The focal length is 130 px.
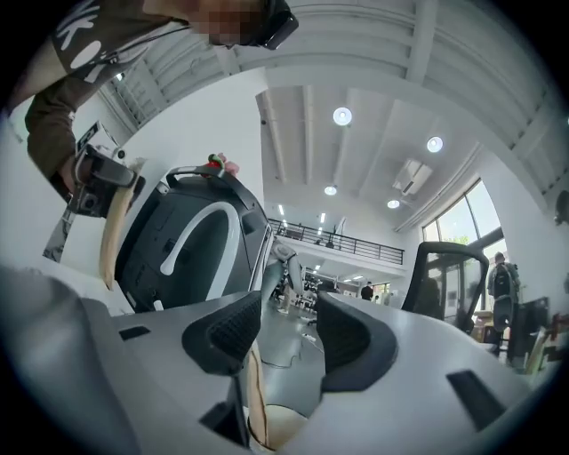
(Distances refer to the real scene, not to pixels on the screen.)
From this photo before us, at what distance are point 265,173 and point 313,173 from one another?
9.100 feet

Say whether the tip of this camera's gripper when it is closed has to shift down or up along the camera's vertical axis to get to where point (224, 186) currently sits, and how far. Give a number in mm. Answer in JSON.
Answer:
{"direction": "up", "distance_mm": 214}

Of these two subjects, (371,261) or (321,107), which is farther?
(371,261)

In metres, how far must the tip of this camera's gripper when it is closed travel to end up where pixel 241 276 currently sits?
0.50

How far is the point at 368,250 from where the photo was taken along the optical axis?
5.74 metres

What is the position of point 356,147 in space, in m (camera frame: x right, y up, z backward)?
(2.790, 3.098, -4.533)

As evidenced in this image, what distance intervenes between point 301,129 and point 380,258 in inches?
261.09

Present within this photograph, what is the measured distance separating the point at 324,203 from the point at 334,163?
2369mm

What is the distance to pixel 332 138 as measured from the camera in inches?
185.07

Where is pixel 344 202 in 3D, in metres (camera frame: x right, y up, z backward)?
(3.292, 1.341, -7.096)

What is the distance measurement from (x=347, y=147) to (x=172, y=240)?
6063 mm

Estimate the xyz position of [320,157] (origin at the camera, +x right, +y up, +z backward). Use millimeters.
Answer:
(1616, 3164, -5722)

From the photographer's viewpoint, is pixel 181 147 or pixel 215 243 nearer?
pixel 215 243

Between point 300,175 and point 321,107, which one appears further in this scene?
point 300,175

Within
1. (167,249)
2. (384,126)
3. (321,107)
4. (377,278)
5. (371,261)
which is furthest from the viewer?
(377,278)

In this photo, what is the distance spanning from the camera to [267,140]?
5572mm

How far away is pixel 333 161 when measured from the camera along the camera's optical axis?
5.61 metres

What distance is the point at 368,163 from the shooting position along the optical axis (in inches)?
190.17

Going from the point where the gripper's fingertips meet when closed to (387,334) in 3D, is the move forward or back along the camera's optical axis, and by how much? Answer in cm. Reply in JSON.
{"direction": "back", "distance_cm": 6.8}

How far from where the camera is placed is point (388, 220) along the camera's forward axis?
6.04m

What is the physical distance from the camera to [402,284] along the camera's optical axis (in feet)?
14.93

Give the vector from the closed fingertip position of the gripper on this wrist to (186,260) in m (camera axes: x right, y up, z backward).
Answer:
(-0.314, -0.059, -0.265)

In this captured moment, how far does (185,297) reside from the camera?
32.9cm

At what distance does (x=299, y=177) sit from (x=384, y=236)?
5.45 meters

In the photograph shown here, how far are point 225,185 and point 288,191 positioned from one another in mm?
7873

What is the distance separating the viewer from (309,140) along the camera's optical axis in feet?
16.55

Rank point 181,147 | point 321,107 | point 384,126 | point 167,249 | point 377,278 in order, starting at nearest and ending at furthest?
point 167,249 < point 181,147 < point 384,126 < point 321,107 < point 377,278
